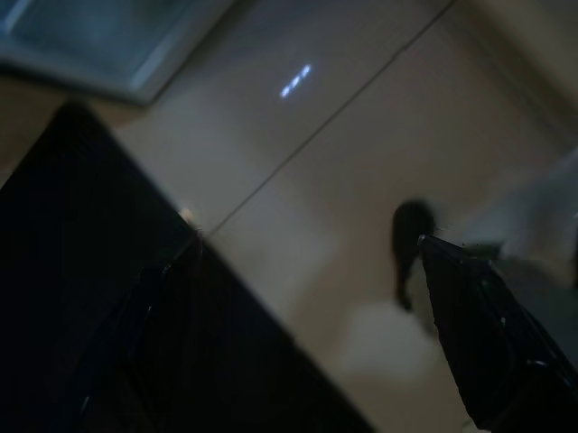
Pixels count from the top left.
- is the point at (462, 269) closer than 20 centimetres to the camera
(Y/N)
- Y.
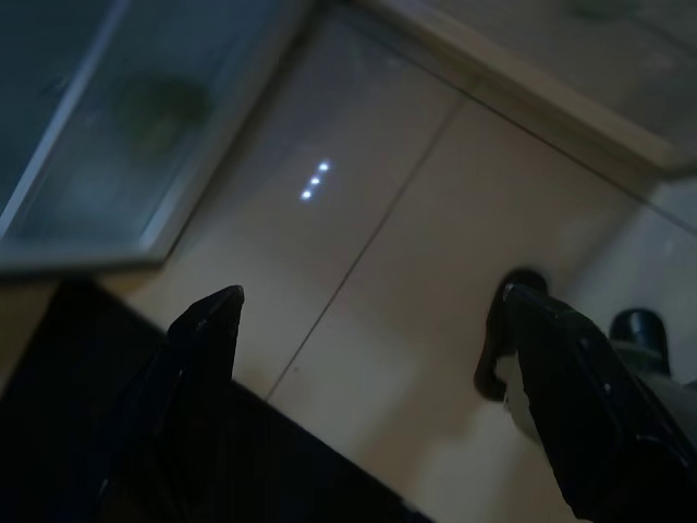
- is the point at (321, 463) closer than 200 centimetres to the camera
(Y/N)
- Y.
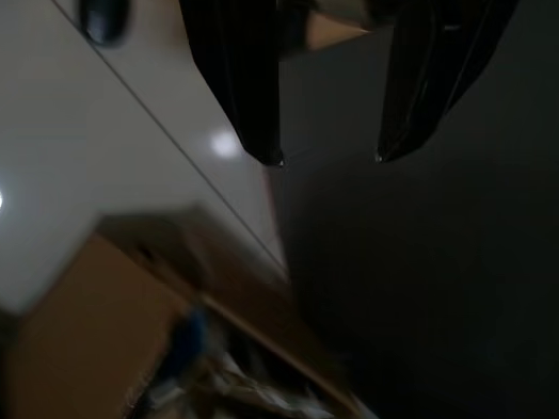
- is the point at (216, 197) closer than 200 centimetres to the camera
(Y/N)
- Y.
